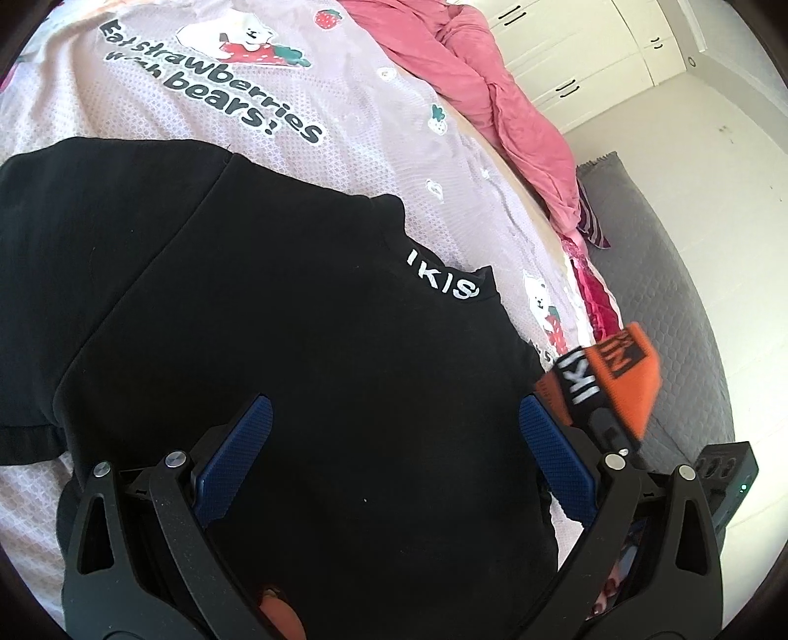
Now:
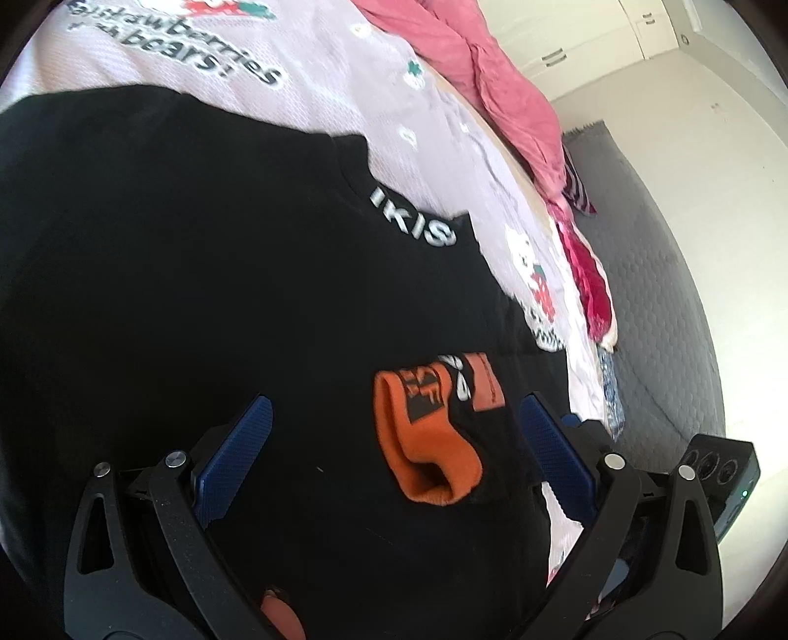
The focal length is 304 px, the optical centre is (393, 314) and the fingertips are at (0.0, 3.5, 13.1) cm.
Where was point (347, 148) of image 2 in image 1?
[385, 209]
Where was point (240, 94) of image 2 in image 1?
[285, 152]
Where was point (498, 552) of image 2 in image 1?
[502, 557]
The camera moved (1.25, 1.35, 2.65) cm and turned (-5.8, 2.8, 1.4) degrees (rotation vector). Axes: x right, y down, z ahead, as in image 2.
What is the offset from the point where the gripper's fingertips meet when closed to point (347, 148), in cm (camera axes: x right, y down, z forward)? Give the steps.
Match in image 1: (385, 209)
Lens distortion: too large to triangulate
Depth ≈ 18.2 cm
Right of the camera ≈ -3.1 cm
Down from the camera ≈ -11.2 cm
From the fingertips = (right, down, depth) − fingertips = (-3.1, -11.2, 18.2) − (0.0, 3.5, 13.1) = (-3.1, -14.7, 5.1) cm
Would the fingertips close on that exact spot? no
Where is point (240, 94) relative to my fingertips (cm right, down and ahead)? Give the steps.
Match in image 1: (285, 152)
Lens distortion: too large to triangulate
Depth ≈ 14.2 cm
Right of the camera ≈ -10.1 cm
Down from the camera ≈ -14.5 cm
From the fingertips = (right, down, depth) − fingertips = (-10.1, -14.5, 14.2) − (0.0, 3.5, 13.1) = (-10.1, -18.0, 1.1) cm
Would the fingertips close on that exact spot? no
